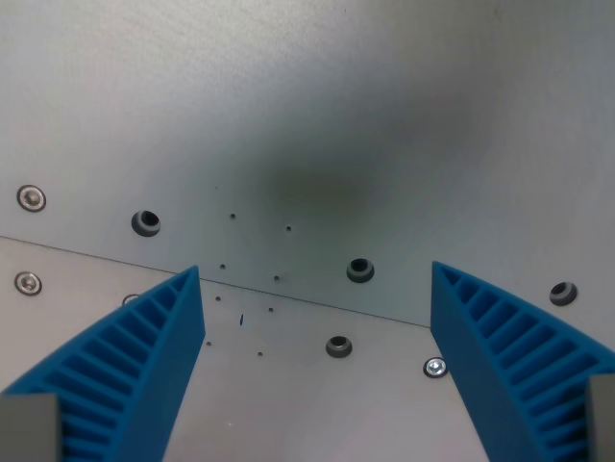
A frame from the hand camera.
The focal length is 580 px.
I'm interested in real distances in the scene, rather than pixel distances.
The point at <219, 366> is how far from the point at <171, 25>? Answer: 23.3 centimeters
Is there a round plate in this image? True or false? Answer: false
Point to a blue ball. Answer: not visible
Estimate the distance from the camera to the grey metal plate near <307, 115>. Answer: 34.5 centimeters
